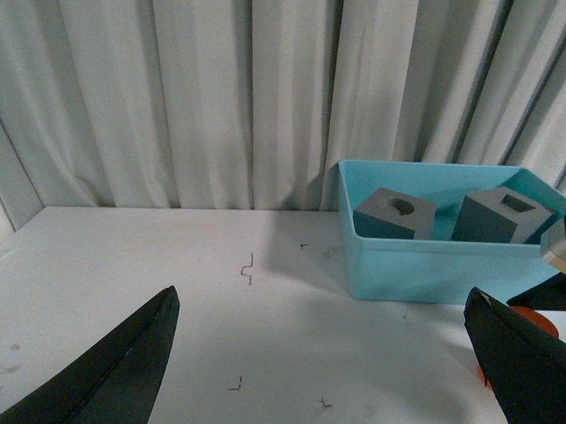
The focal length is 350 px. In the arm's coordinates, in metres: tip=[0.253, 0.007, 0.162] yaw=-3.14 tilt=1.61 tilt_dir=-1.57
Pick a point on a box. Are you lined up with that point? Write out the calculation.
Box: at (424, 265)
Where the gripper would land if lowered straight down: below the image
Offset right in the image ≈ 0.167 m
Offset up in the image ≈ 0.265 m
Image right, in the arm's axes = (cos(yaw), sin(yaw)) = (cos(-3.14), sin(-3.14)) = (-1.000, -0.002)
Image up, in the arm's axes = (-sin(yaw), cos(yaw)) = (0.002, -1.000)
Move = offset right × image right + offset up × image up = 0.167 × (-1.000, -0.002) + 0.265 × (0.002, -1.000) = (-0.166, -0.265) m
Goal = tip + move = (0.253, 0.007) + (-0.166, -0.265) = (0.087, -0.258) m
Length of the move = √((-0.166)² + (-0.265)²) = 0.313 m
Lined up (within 0.02 m)? 0.313 ≥ 0.02, so no
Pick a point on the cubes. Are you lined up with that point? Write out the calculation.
Cubes: at (393, 216)
Where the gripper would land if lowered straight down: below the image
Offset right in the image ≈ 0.148 m
Offset up in the image ≈ 0.343 m
Image right, in the arm's axes = (cos(yaw), sin(yaw)) = (cos(-3.14), sin(-3.14)) = (-1.000, -0.002)
Image up, in the arm's axes = (-sin(yaw), cos(yaw)) = (0.002, -1.000)
Move = offset right × image right + offset up × image up = 0.148 × (-1.000, -0.002) + 0.343 × (0.002, -1.000) = (-0.147, -0.343) m
Goal = tip + move = (0.253, 0.007) + (-0.147, -0.343) = (0.106, -0.336) m
Length of the move = √((-0.147)² + (-0.343)²) = 0.373 m
Lined up (within 0.02 m)? 0.373 ≥ 0.02, so no
